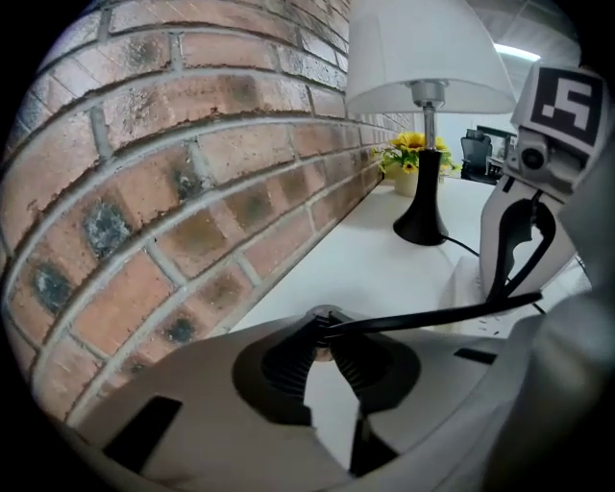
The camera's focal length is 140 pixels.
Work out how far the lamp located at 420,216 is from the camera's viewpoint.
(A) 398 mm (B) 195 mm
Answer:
(B)
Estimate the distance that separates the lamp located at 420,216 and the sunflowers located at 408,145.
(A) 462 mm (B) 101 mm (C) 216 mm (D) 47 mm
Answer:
(C)
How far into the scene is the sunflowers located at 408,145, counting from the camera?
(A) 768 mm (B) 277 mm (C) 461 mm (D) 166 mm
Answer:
(B)
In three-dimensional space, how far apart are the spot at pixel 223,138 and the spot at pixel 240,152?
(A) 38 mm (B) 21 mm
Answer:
(B)
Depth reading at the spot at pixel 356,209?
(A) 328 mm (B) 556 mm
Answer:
(A)
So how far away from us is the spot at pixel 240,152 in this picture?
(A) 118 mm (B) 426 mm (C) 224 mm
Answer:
(A)
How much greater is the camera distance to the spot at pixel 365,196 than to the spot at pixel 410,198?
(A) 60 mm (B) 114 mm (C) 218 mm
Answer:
(A)
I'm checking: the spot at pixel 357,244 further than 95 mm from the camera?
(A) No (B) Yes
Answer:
(B)
